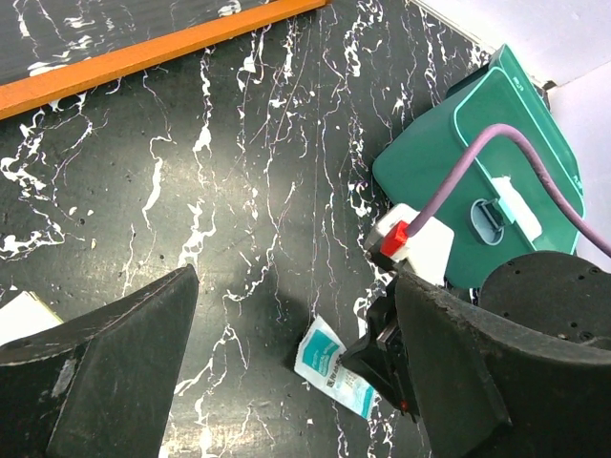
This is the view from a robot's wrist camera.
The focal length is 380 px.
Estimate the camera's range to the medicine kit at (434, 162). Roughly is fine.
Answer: It's about 38 cm away.
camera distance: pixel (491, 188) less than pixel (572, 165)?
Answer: yes
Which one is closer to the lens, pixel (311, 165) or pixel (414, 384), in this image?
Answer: It looks like pixel (414, 384) is nearer.
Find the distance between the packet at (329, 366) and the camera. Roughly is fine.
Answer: The camera is 36 cm from the packet at (329, 366).
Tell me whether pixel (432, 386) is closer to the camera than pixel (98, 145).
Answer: yes
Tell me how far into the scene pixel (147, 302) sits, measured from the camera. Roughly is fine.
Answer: 10 cm from the camera.
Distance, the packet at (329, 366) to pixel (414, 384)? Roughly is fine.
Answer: 25 cm or so.
